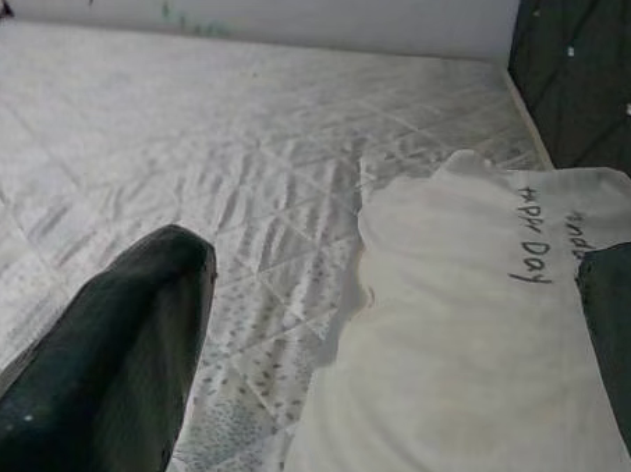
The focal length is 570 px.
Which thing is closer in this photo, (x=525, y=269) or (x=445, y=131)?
(x=525, y=269)

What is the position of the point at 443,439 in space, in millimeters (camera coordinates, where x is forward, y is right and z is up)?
(347, 80, -126)

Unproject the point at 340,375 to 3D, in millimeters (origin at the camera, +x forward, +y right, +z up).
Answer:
(432, 20, -106)

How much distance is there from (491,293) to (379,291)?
0.099m

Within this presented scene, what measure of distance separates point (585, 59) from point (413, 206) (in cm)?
45.1

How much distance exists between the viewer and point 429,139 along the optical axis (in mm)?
1012

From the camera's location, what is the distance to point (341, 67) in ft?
4.232

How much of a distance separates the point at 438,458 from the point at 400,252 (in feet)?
0.738

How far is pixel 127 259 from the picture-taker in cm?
8.6

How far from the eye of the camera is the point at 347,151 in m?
0.969

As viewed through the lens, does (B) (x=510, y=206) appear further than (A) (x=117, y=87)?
No

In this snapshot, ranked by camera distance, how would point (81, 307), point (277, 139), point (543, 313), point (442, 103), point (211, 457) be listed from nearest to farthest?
point (81, 307) < point (543, 313) < point (211, 457) < point (277, 139) < point (442, 103)

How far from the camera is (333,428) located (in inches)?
15.53

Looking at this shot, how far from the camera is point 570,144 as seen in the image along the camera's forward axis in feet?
2.828

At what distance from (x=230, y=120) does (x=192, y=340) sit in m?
0.993

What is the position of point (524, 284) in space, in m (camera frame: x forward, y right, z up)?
(0.436, 0.164, -0.038)

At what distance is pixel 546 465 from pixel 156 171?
72.4 centimetres

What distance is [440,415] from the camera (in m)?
0.361

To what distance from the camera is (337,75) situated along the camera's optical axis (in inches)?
49.21

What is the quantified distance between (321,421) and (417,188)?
0.309m

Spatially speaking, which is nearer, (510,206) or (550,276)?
(550,276)

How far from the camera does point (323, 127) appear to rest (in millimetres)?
1042

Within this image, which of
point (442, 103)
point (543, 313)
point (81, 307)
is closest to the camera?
point (81, 307)
